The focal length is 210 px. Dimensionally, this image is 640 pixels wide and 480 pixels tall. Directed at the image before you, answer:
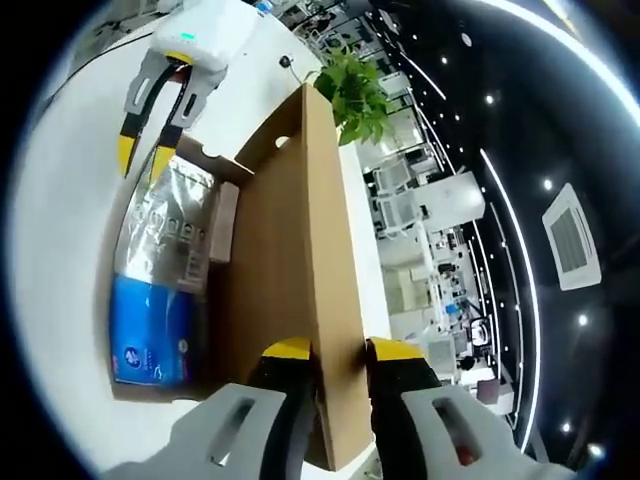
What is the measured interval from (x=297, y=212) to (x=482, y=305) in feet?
19.354

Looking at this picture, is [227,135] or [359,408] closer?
[359,408]

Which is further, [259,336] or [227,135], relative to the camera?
[227,135]

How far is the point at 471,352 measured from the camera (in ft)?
7.721

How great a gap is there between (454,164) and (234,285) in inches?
246.00

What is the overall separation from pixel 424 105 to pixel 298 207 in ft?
22.031

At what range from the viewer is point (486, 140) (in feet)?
10.575

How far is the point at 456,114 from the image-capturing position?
12.622 feet

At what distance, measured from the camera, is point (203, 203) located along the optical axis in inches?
8.75

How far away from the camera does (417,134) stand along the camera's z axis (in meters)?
5.066

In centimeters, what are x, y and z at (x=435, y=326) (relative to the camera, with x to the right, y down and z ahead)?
(133.2, 110.7, 243.6)

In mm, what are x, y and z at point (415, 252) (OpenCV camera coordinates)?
(1179, 131, 2961)

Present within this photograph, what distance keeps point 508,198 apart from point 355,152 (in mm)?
4075

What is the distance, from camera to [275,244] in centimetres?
18.6

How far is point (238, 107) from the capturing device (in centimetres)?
39.3

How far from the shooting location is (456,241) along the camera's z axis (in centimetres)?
508.0

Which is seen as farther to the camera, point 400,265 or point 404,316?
point 400,265

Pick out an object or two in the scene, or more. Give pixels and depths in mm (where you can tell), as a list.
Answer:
- lid [300,249]
- potted plant [356,86]: 489 mm
